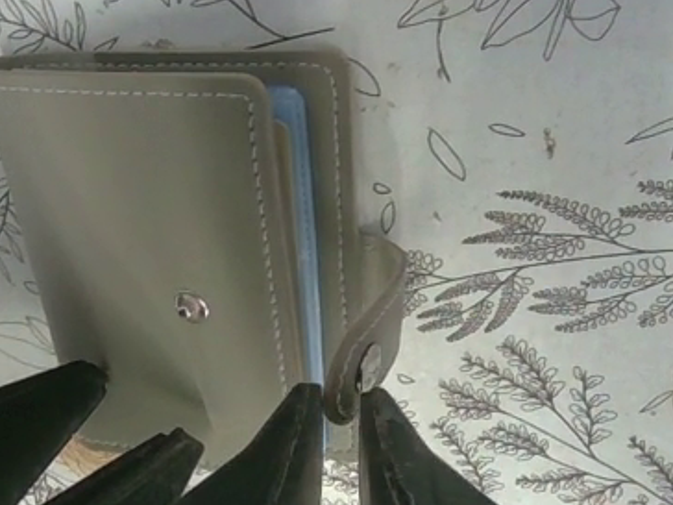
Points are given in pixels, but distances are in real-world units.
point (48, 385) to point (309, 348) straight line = 6.5 cm
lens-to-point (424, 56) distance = 16.6 cm
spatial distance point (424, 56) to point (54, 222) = 8.9 cm
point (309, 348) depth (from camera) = 17.9 cm
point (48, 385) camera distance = 19.0 cm
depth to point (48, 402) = 18.9 cm
